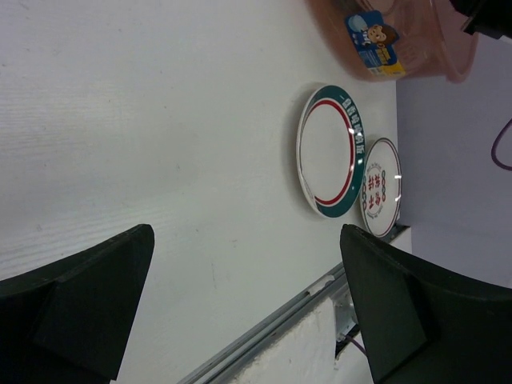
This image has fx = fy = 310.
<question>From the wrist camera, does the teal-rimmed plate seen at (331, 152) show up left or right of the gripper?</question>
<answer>Right.</answer>
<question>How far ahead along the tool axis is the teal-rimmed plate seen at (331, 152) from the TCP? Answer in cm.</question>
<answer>27.9cm.</answer>
